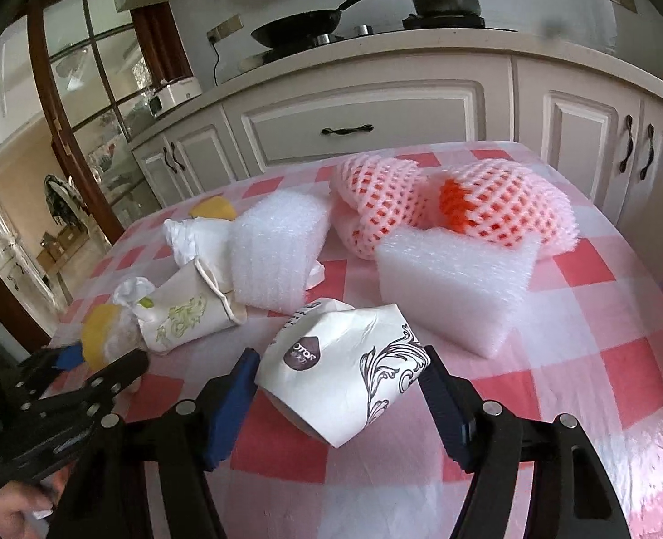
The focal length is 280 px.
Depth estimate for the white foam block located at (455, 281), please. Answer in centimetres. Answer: Approximately 12.4 cm
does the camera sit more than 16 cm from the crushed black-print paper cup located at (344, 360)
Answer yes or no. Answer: No
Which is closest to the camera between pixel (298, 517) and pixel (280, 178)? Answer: Pixel (298, 517)
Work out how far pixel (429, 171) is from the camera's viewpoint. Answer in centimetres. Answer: Approximately 32.2 cm
